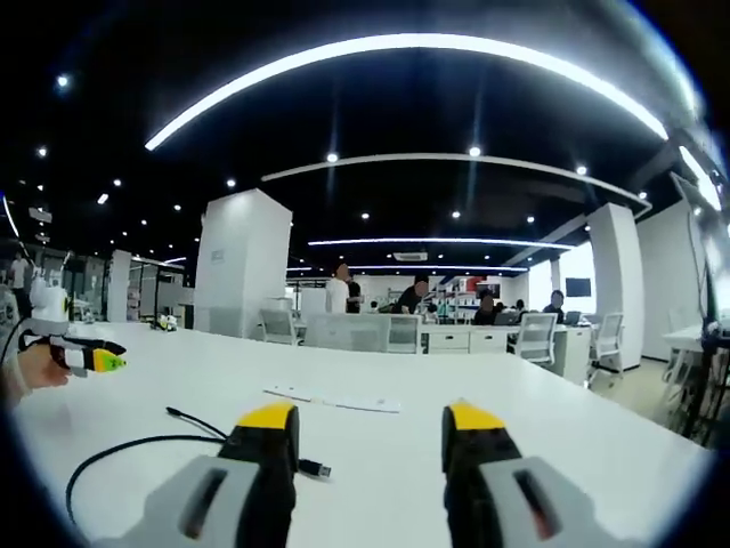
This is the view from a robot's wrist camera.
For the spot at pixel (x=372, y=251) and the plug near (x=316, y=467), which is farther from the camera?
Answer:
the spot at pixel (x=372, y=251)
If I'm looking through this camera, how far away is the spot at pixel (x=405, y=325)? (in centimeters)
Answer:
~229.1 cm
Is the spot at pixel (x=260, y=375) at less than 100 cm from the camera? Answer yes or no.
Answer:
yes
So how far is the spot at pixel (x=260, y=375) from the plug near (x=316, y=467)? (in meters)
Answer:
~0.440 m
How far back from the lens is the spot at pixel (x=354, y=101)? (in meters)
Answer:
~1.846 m
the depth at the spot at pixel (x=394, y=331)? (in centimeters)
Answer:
~232.3 cm
